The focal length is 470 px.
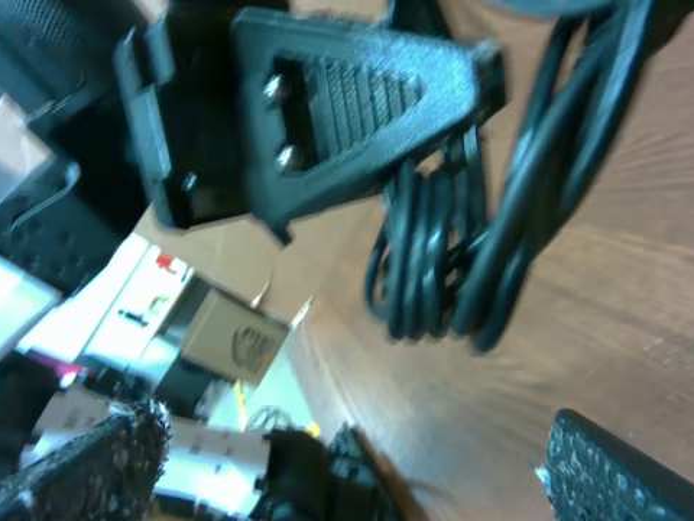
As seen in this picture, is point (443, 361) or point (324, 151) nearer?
point (324, 151)

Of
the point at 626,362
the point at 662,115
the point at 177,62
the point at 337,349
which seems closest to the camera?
the point at 177,62

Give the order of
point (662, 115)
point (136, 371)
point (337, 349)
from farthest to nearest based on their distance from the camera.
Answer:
point (136, 371)
point (337, 349)
point (662, 115)

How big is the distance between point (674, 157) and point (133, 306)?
3.483 meters

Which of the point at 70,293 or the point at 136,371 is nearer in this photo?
the point at 70,293

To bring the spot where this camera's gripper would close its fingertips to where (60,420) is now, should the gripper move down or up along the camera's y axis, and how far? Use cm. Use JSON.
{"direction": "down", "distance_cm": 9.7}

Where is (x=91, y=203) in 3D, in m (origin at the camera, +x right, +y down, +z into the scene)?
(-0.123, -0.028, 0.229)

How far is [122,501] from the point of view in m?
0.079

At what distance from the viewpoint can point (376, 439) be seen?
600mm

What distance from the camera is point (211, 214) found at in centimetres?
16.1

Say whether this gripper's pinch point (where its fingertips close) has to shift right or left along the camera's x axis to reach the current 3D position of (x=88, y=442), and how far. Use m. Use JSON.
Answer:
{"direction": "left", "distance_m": 0.043}

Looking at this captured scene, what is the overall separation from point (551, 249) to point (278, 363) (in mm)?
2572

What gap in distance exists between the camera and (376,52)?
0.405ft

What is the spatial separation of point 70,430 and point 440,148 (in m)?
0.403

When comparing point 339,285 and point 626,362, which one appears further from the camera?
point 339,285

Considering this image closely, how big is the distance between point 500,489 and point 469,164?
1.301 feet

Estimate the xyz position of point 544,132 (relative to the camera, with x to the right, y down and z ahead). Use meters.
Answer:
(0.043, -0.028, 0.100)

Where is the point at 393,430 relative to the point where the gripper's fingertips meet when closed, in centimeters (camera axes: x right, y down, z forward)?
(5.6, 17.6, 48.6)

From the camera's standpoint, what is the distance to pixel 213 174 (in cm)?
15.7

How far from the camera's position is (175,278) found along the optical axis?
3.396 m

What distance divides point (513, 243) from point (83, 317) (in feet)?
12.258

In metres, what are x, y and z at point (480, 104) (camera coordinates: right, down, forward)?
(0.032, -0.037, 0.112)

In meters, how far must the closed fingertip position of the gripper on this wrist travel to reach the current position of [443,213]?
0.056

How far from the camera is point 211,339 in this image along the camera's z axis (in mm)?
2961

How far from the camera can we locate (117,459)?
0.249 ft

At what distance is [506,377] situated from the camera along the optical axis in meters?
0.481

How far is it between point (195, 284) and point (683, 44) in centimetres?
319.9
